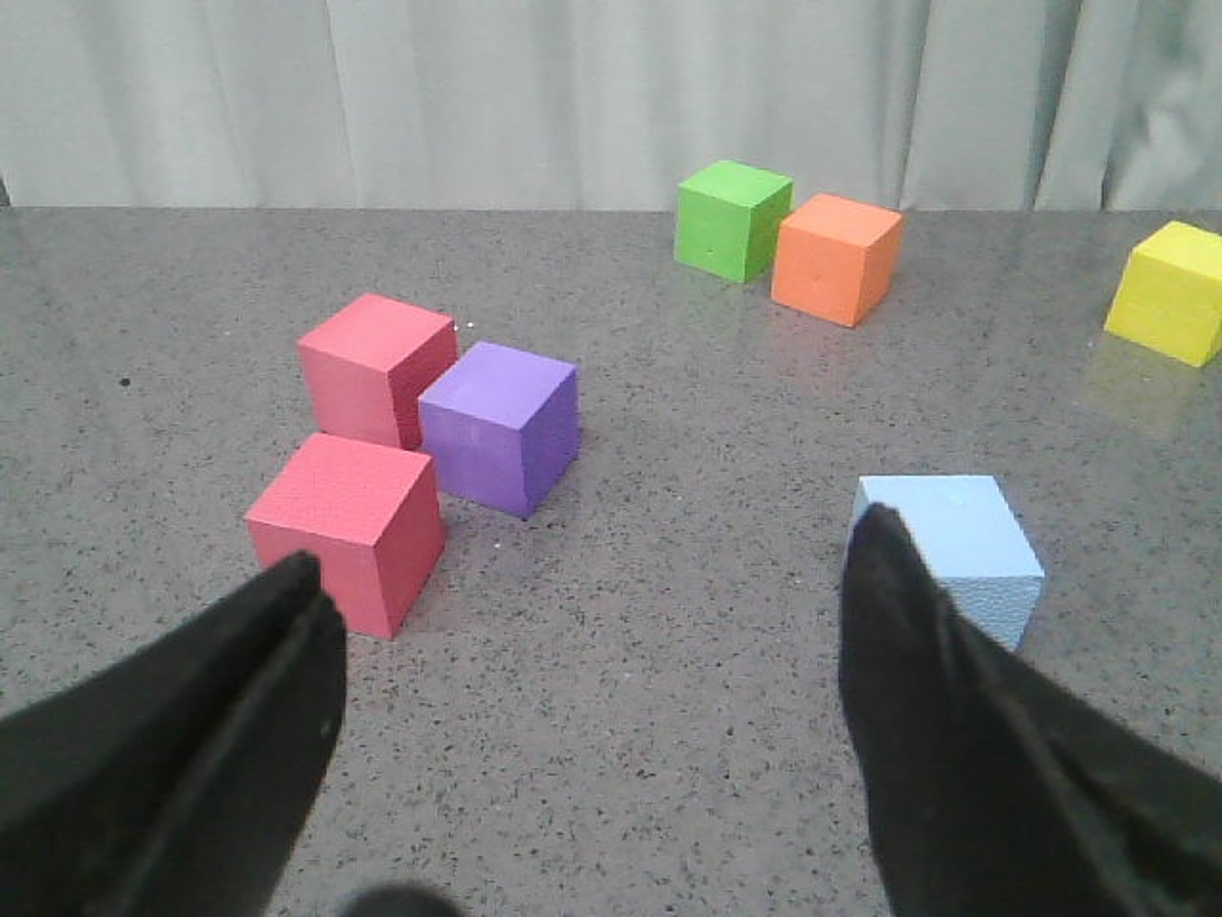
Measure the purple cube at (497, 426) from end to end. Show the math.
True span ≈ 8.1 cm
Endpoints: (473, 499), (522, 353)
Apparent span = √((522 − 473)² + (499 − 353)²) = 154 px
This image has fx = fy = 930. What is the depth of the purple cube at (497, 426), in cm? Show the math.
Distance from the camera = focal length × true span ÷ apparent span = 930 × 8.1 ÷ 154 = 48.9 cm
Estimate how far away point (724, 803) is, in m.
0.36
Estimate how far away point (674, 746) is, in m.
0.38
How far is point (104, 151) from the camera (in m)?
0.76
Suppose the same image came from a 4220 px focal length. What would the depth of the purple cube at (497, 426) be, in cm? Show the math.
Distance from the camera = focal length × true span ÷ apparent span = 4220 × 8.1 ÷ 154 = 222.0 cm
